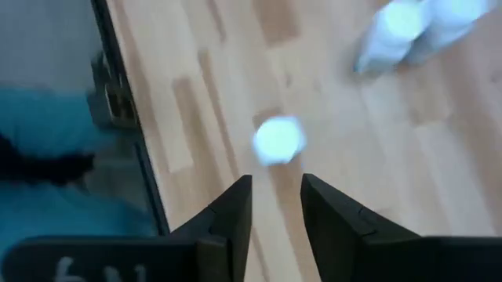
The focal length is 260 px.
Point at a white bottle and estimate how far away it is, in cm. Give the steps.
Position in the image: (401, 19)
Opposite edges: (372, 25), (408, 52)
Span in the image = √((408 − 372)² + (52 − 25)²) = 45 px
Actual span ≈ 4.2 cm
Distance = focal length × actual span ÷ span in the image = 260 × 4.2 ÷ 45 = 24.3 cm
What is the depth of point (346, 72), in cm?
30.7
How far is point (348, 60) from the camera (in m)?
0.307
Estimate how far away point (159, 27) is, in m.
0.337
